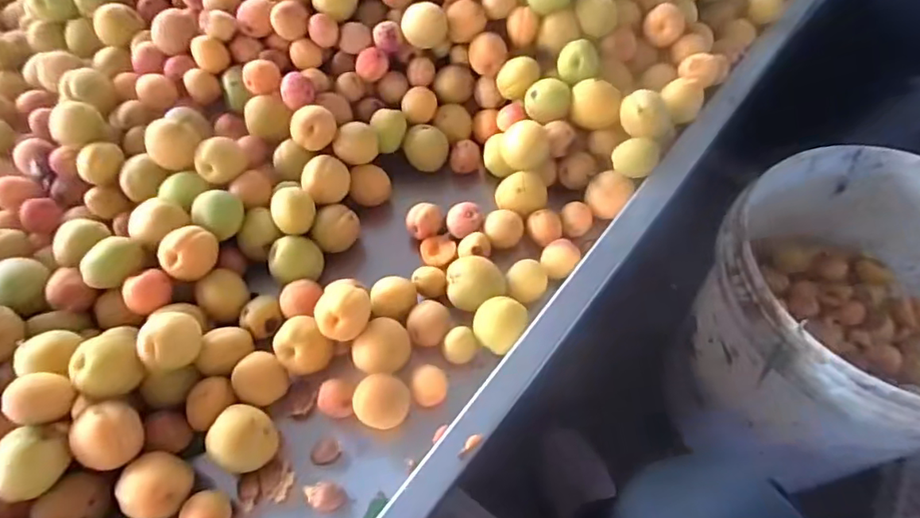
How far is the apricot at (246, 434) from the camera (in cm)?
42.2
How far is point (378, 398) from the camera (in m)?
0.42
